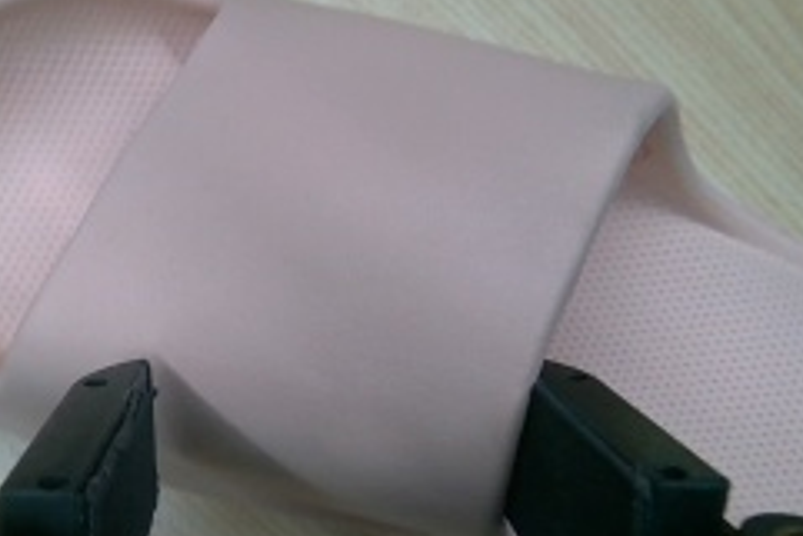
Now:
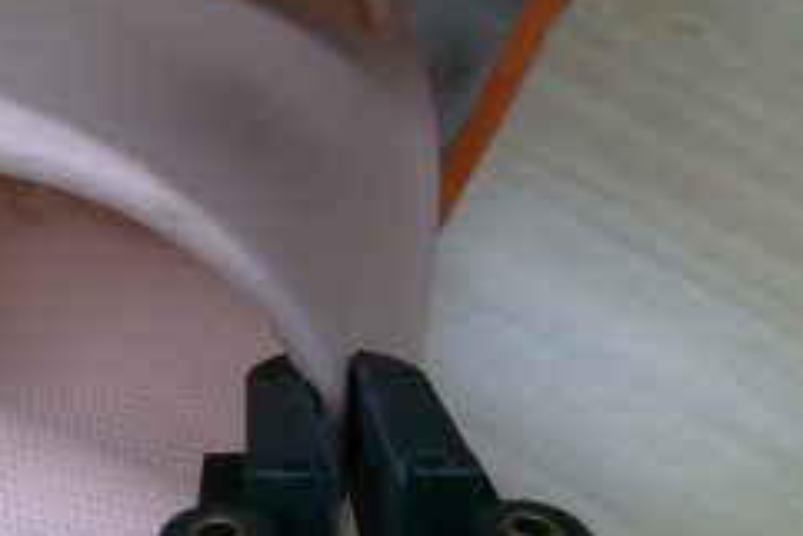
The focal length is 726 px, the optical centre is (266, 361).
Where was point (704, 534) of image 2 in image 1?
[399, 1]
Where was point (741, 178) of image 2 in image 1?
out of view
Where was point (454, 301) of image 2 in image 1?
out of view
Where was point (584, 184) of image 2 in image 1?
out of view
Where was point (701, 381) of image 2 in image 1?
out of view
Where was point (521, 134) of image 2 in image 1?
out of view
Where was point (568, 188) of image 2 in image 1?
out of view
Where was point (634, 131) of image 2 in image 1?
out of view
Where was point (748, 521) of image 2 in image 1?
out of view
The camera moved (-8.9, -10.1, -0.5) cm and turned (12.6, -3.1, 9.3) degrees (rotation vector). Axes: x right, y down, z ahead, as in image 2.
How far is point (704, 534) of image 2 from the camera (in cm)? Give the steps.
Match in image 1: (399, 1)
Lens distortion: small
Corrected for the turn = (399, 1) rotated by (-12.6, 3.1, -9.3) degrees = (384, 162)
Parallax in y = 162 - 534 = -372 px
Pixels from centre = 162 - 361 = -199 px
Depth = (focal length * move down - pixels from centre * move ahead) / parallax = (726 * (-10.1) - (-199) * (-0.5)) / (-372) = (-7332.6 - 99.5) / (-372) = -7432.1 / (-372) = 20.0 cm
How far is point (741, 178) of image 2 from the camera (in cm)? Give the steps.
Match in image 1: out of view, so can't triangulate
Depth by eye ≈ 22.5 cm
